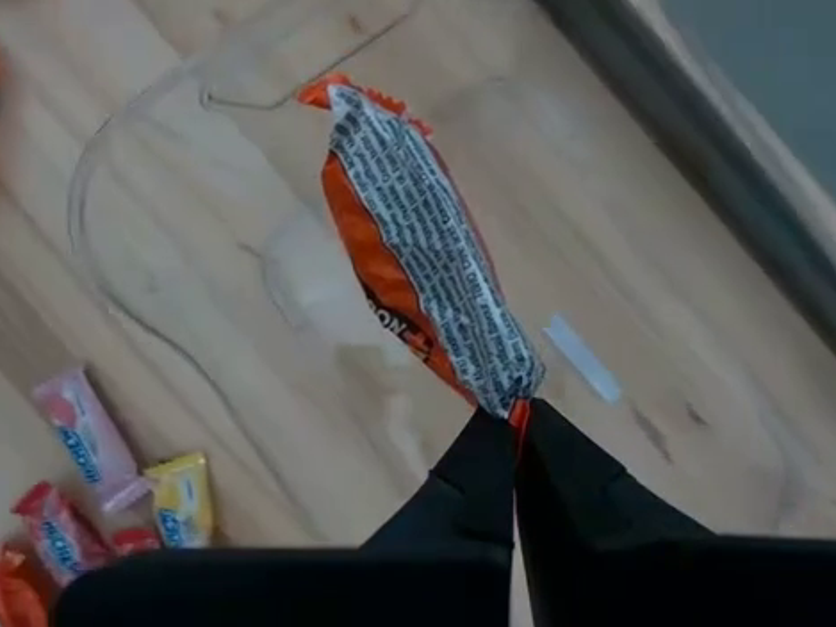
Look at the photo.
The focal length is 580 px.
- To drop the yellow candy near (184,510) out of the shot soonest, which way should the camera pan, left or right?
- right
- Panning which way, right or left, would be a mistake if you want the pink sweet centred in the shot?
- right
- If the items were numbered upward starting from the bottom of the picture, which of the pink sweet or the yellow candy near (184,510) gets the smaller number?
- the yellow candy
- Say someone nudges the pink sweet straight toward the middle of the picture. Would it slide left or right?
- right
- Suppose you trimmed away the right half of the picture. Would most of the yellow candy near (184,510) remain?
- yes
